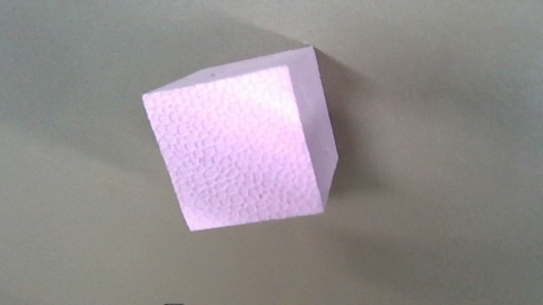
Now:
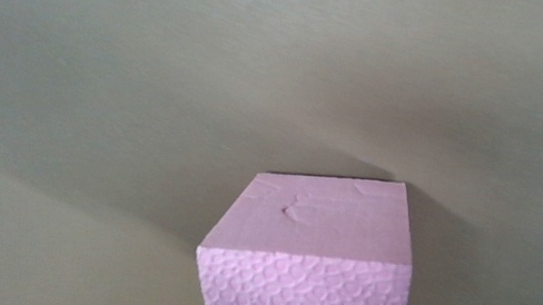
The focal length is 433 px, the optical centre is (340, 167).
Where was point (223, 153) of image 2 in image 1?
[174, 44]
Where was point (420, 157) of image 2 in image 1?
[333, 31]
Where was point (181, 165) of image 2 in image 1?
[142, 58]
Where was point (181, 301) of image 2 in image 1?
[155, 180]
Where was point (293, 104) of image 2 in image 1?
out of view
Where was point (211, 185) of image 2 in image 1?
[168, 73]
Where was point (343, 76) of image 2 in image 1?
out of view
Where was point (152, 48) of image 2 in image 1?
out of view
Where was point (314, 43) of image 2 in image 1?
out of view
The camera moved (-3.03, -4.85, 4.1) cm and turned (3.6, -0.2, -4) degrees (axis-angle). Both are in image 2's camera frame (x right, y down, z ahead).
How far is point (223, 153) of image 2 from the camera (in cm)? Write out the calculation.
Match in image 1: (174, 44)
Lens distortion: small
Without the rotation = (174, 44) rotated by (-3.6, 0.2, 4) degrees = (186, 62)
Shift in y = 62 - 153 = -91 px
Pixels from centre = 62 - 167 = -105 px
Depth = (focal length · move down - pixels from centre · move ahead) / shift = (433 · (-4.85) - (-105) · 4.1) / (-91) = (-2100.05 - (-430.5)) / (-91) = -1669.55 / (-91) = 18.3 cm
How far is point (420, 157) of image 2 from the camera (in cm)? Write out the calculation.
Match in image 1: (333, 31)
Lens distortion: small
Without the rotation = (333, 31) rotated by (-3.6, 0.2, 4) degrees = (343, 60)
Shift in y = 60 - 157 = -97 px
Pixels from centre = 60 - 167 = -107 px
Depth = (focal length · move down - pixels from centre · move ahead) / shift = (433 · (-4.85) - (-107) · 4.1) / (-97) = (-2100.05 - (-438.7)) / (-97) = -1661.35 / (-97) = 17.1 cm
